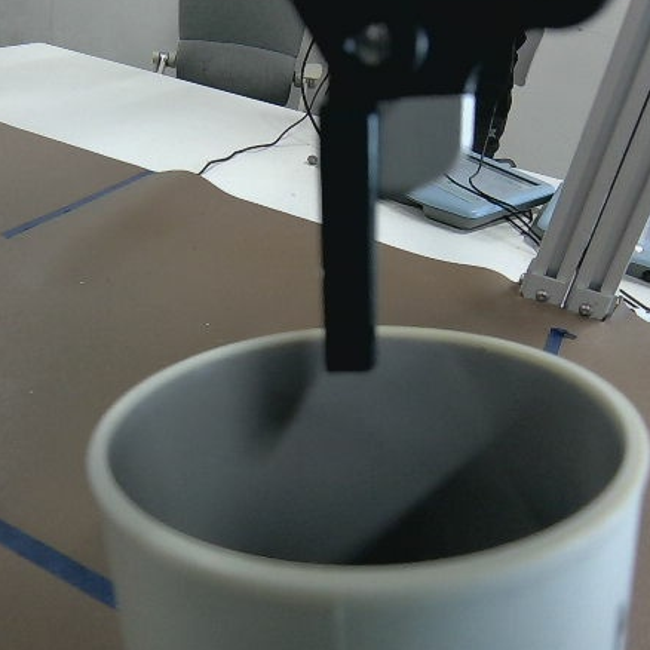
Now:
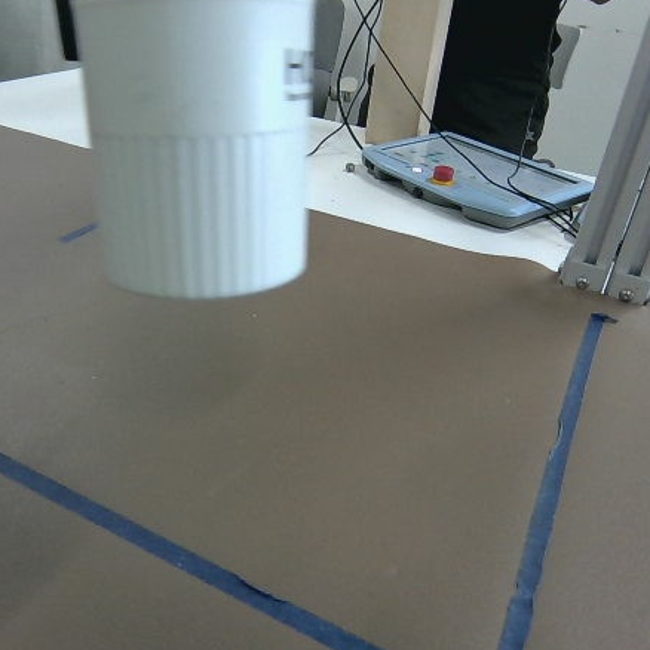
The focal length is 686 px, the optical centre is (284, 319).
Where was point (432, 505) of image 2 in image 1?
hidden
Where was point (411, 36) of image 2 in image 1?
hidden
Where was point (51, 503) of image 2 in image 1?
out of view
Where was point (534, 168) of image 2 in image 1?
[496, 168]
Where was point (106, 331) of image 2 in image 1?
[47, 338]
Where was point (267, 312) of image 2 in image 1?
[221, 320]
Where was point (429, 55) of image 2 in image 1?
hidden
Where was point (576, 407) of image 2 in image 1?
hidden
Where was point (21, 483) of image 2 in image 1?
out of view
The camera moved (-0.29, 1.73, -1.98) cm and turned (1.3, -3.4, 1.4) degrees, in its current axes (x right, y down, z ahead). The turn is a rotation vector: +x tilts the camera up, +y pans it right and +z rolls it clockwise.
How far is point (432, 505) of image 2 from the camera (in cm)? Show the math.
In image 1: hidden, so can't triangulate
Depth ≈ 33.7 cm
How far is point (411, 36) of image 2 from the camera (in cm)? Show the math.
In image 1: hidden, so can't triangulate
Depth ≈ 112.6 cm
